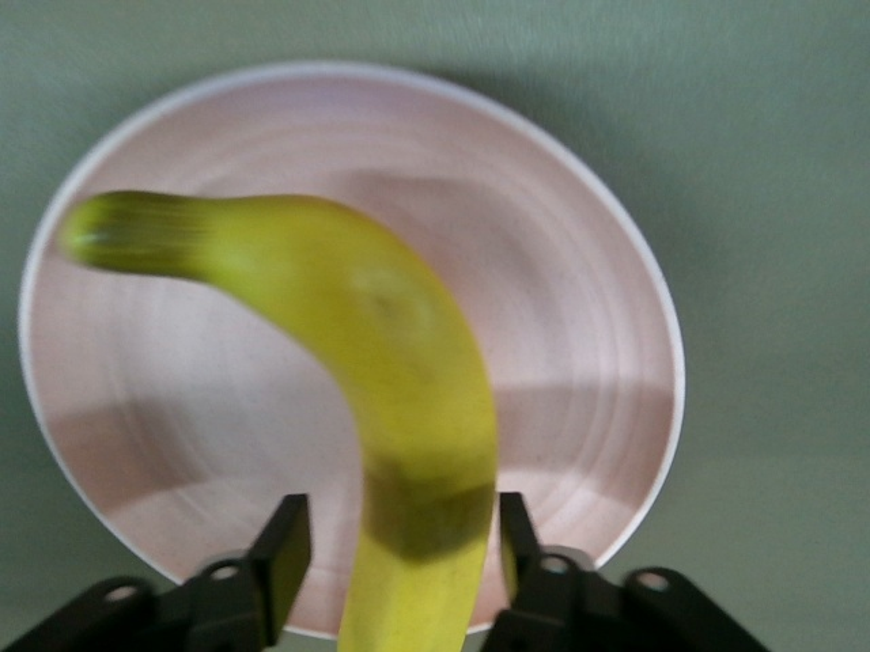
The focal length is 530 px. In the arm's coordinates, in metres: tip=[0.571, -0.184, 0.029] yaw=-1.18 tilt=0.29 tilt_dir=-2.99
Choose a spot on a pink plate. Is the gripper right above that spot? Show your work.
Pink plate: at (571, 328)
Spot straight below the gripper: (403, 519)
Gap right in the image ~ 0.051 m
Gap up in the image ~ 0.055 m
Image right, in the arm's axes = (cos(yaw), sin(yaw)) = (cos(-1.18), sin(-1.18)) = (0.381, -0.925)
Image up, in the arm's axes = (-sin(yaw), cos(yaw)) = (0.925, 0.381)
Move = gap right * image right + gap up * image up = 0.051 * (0.381, -0.925) + 0.055 * (0.925, 0.381) = (0.070, -0.026) m
Goal = tip + move = (0.571, -0.184) + (0.070, -0.026) = (0.641, -0.210) m
Distance to move = sqrt(0.070**2 + (-0.026)**2) = 0.075 m
Lined up (within 0.02 m)? 0.075 >= 0.02, so no
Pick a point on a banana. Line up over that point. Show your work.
Banana: at (393, 395)
Spot straight below the gripper: (403, 519)
Gap right in the image ~ 0.001 m
Gap up in the image ~ 0.054 m
Image right, in the arm's axes = (cos(yaw), sin(yaw)) = (cos(-1.18), sin(-1.18)) = (0.381, -0.925)
Image up, in the arm's axes = (-sin(yaw), cos(yaw)) = (0.925, 0.381)
Move = gap right * image right + gap up * image up = 0.001 * (0.381, -0.925) + 0.054 * (0.925, 0.381) = (0.050, 0.020) m
Goal = tip + move = (0.571, -0.184) + (0.050, 0.020) = (0.621, -0.164) m
Distance to move = sqrt(0.050**2 + 0.020**2) = 0.054 m
Already lined up (within 0.02 m)? 0.054 >= 0.02, so no
